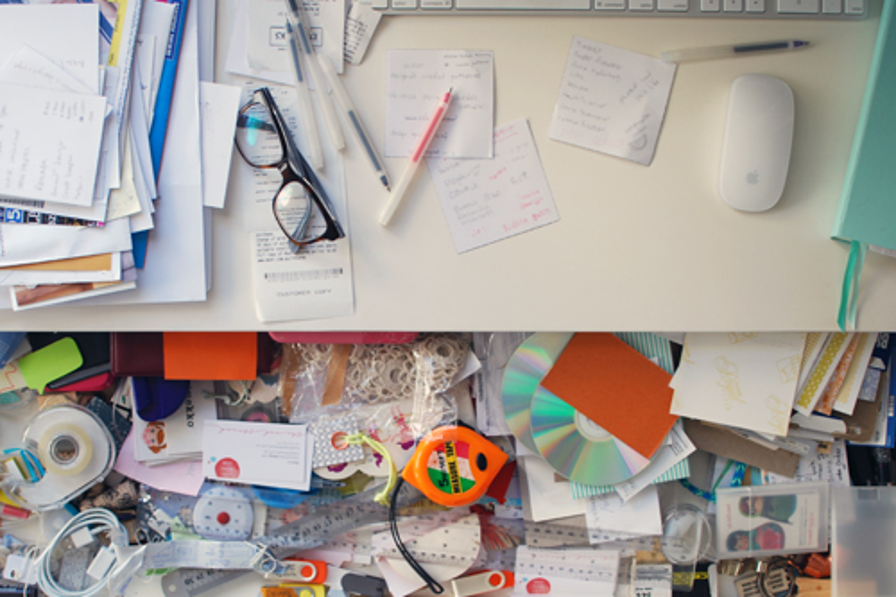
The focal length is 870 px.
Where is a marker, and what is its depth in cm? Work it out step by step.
Location: (732, 51)
Opposite edges: (662, 58), (809, 43)
Apparent size = sqrt((809 - 662)^2 + (58 - 43)^2) = 148 px
Real size: about 11.7 cm
Distance from the camera = focal length * real size / apparent size = 870 * 11.7 / 148 = 68.8 cm
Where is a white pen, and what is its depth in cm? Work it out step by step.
Location: (305, 103)
Opposite edges: (289, 20), (319, 169)
Apparent size = sqrt((319 - 289)^2 + (169 - 20)^2) = 152 px
Real size: about 12.1 cm
Distance from the camera = focal length * real size / apparent size = 870 * 12.1 / 152 = 69.3 cm
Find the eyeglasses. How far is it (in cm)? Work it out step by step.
Location: (296, 174)
Opposite edges: (248, 103), (321, 239)
Apparent size = sqrt((321 - 248)^2 + (239 - 103)^2) = 154 px
Real size: about 12.4 cm
Distance from the camera = focal length * real size / apparent size = 870 * 12.4 / 154 = 70.1 cm
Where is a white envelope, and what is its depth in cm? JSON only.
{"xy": [49, 242], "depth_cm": 68.2}
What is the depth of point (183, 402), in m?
0.82
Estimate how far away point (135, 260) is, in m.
0.69
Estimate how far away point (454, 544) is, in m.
0.82
